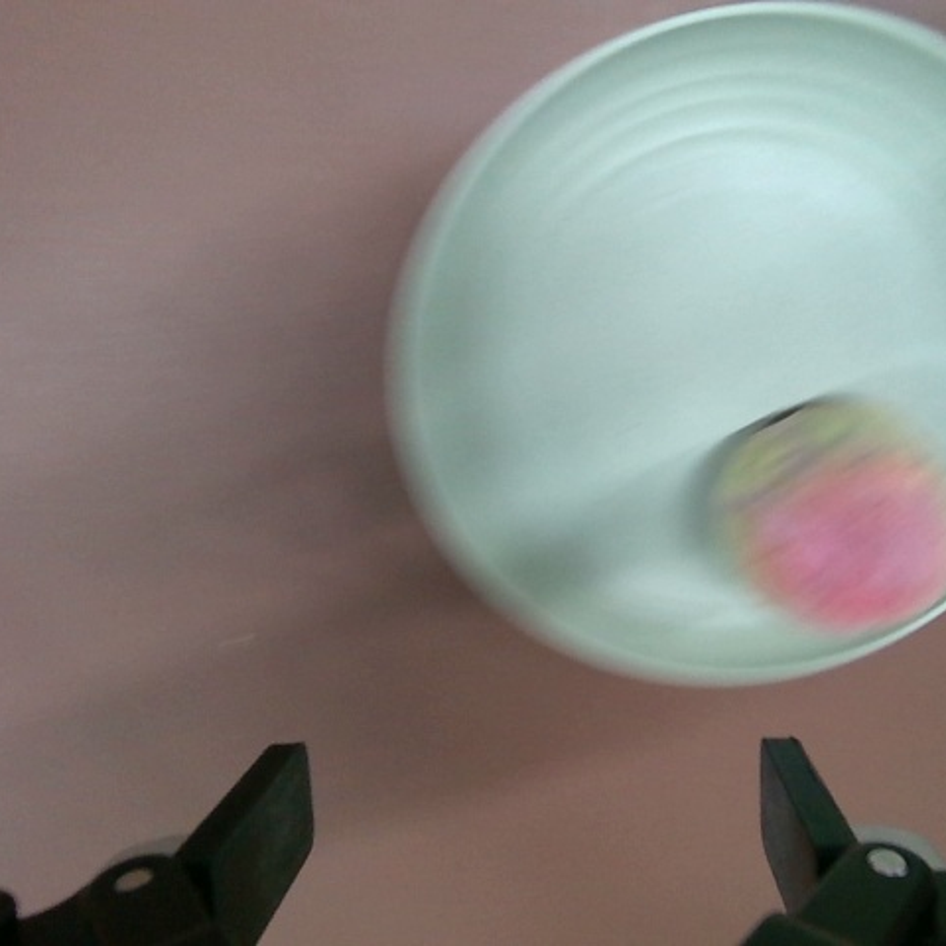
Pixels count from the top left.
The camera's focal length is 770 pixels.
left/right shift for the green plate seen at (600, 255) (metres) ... right 0.016
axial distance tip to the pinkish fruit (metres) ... 0.071
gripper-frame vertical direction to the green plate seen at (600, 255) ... up
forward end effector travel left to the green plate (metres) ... 0.096
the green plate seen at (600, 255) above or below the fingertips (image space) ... above
